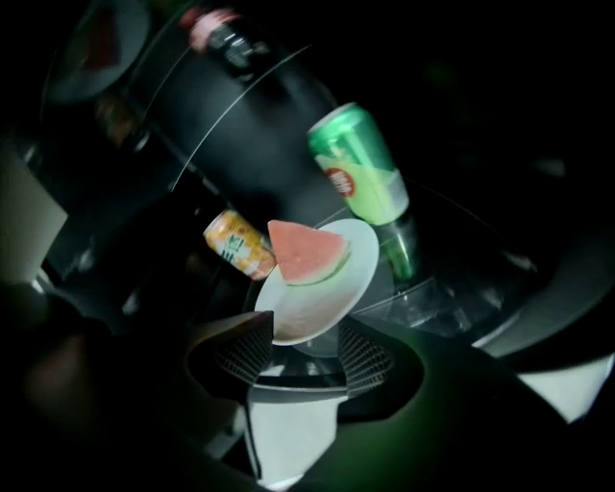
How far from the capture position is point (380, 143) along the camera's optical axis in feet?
0.355

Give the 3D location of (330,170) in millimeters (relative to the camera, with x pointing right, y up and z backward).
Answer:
(21, 71, -129)

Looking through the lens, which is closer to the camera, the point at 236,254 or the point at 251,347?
the point at 251,347

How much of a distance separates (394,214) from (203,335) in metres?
0.183

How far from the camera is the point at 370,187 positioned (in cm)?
12.7

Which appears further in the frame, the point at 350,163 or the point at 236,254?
the point at 236,254

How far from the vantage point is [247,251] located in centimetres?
20.8

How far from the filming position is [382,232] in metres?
0.158

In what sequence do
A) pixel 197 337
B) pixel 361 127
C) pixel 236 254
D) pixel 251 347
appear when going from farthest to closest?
pixel 236 254 → pixel 361 127 → pixel 251 347 → pixel 197 337

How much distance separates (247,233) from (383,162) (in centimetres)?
19.6

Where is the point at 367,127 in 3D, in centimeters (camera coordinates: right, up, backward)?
(5.1, 10.0, -9.9)

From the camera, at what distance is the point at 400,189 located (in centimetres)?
13.2

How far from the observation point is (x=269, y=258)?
228 millimetres

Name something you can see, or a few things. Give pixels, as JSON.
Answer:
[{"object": "fridge shelf", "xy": [437, 298]}]

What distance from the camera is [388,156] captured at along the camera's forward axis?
0.116 meters

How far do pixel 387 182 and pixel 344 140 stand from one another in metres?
0.057

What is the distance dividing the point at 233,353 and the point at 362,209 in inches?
6.18

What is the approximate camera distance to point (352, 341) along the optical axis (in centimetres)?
7.1
